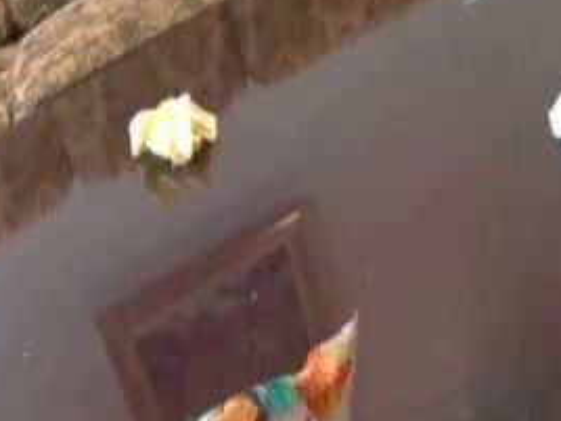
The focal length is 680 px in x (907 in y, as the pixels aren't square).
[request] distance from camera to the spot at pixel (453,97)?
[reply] about 40.1 centimeters
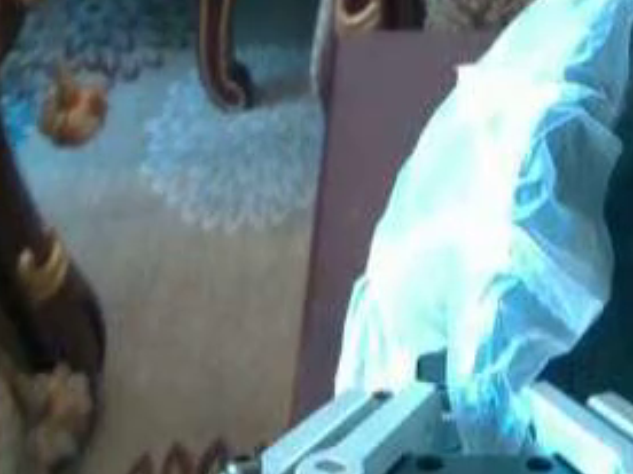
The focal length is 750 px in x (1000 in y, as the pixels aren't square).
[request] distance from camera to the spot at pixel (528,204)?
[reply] about 17.7 centimeters
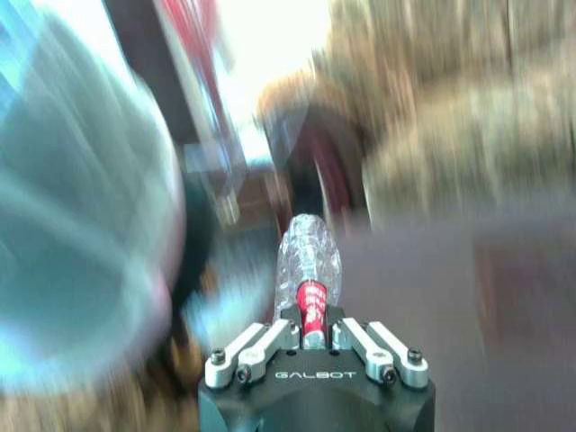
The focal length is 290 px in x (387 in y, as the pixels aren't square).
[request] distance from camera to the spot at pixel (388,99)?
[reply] about 100.3 centimeters
